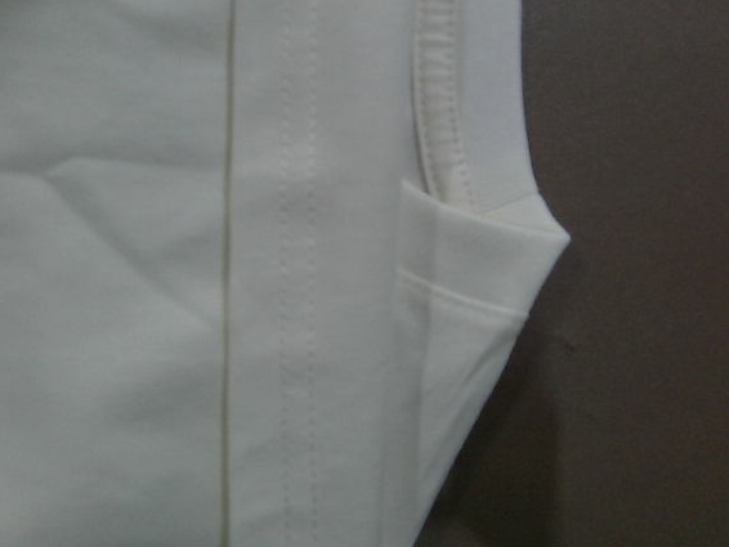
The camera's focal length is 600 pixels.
The camera is separated from the point at 66,157 by 13.3 cm.
In this image, the depth of the point at 232,77 is roughly 13.7 cm.
Comparing the point at 589,479 with the point at 161,220, the object at greater depth is the point at 589,479.
Measured from the camera, the point at 526,333 is 15.5 cm away.
In the real scene, the point at 232,77 and the point at 526,333 are separated by 9.6 cm, point to point.
In the real scene, the point at 229,375 and the point at 515,494 are separated by 8.0 cm, point to point.
The segment joining the point at 66,157 and the point at 589,479 has a length of 15.2 cm.
The depth of the point at 229,375 is 13.7 cm.
